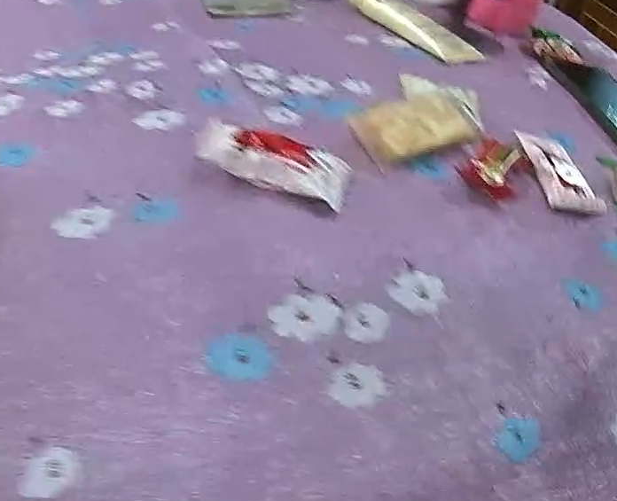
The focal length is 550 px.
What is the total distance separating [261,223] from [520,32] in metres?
0.440

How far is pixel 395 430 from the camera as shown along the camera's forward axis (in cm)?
17.1

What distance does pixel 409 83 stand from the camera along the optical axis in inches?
14.04

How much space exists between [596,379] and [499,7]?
0.447m

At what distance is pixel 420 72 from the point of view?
0.406 meters

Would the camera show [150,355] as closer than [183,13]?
Yes

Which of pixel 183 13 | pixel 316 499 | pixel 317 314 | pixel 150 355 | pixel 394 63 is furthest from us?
pixel 183 13

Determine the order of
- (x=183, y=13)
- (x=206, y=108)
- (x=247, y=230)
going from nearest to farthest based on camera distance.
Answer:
(x=247, y=230) < (x=206, y=108) < (x=183, y=13)

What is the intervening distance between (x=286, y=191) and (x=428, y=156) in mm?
95

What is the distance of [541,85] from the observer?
42.8 cm

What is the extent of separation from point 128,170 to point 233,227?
0.229 feet

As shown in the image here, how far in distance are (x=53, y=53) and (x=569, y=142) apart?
1.284 ft

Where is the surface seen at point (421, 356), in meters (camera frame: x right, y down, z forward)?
(0.042, 0.038, 0.197)

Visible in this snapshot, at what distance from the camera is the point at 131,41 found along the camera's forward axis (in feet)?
1.320

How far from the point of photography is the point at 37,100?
1.042ft

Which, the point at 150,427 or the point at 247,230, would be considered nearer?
the point at 150,427

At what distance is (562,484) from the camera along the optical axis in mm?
161

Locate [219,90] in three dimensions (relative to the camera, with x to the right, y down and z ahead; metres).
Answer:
(-0.054, -0.104, 0.336)

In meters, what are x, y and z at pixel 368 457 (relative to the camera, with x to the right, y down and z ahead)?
(0.020, 0.065, 0.162)

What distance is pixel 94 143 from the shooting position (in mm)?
282

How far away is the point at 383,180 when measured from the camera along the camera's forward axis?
0.281 meters

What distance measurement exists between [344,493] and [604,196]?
0.861 ft

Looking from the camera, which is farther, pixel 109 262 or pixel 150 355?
pixel 109 262
